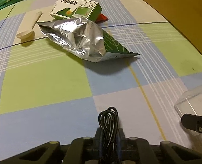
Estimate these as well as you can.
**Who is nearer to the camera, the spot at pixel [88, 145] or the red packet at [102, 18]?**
The spot at pixel [88, 145].

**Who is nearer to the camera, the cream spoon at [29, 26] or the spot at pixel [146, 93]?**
The spot at pixel [146, 93].

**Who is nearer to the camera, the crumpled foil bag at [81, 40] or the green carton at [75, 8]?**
The crumpled foil bag.

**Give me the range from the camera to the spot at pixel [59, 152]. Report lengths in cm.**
~8.7 centimeters.

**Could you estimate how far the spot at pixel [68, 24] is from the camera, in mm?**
~251 millimeters.

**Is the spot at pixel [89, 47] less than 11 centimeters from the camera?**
No.

